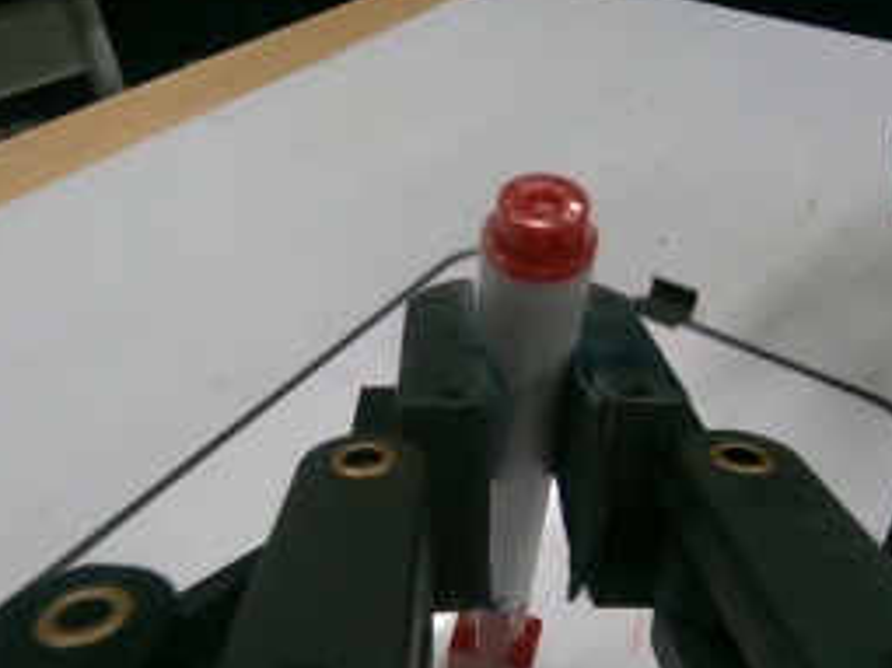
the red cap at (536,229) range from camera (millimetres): 83
